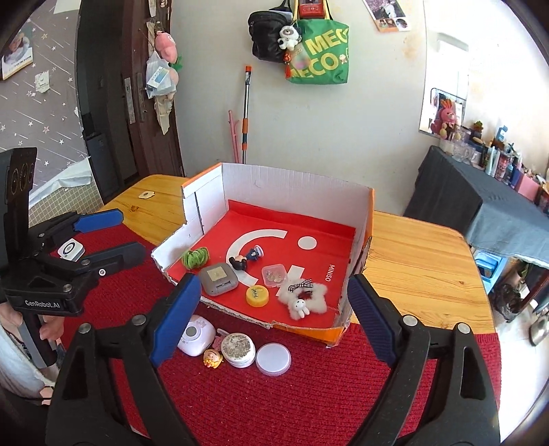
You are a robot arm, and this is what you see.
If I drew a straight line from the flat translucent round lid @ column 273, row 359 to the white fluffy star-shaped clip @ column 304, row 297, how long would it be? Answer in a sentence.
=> Measured point to point, the flat translucent round lid @ column 273, row 359 and the white fluffy star-shaped clip @ column 304, row 297 are 8.0 cm apart.
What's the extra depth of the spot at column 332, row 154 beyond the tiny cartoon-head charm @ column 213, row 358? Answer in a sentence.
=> Depth-wise, the spot at column 332, row 154 exceeds the tiny cartoon-head charm @ column 213, row 358 by 92.6 cm.
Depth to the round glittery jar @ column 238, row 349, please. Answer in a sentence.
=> The depth of the round glittery jar @ column 238, row 349 is 17.0 cm.
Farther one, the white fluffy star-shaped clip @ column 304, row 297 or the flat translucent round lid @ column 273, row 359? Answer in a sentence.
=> In terms of distance to the camera, between the white fluffy star-shaped clip @ column 304, row 297 and the flat translucent round lid @ column 273, row 359 the larger belongs to the white fluffy star-shaped clip.
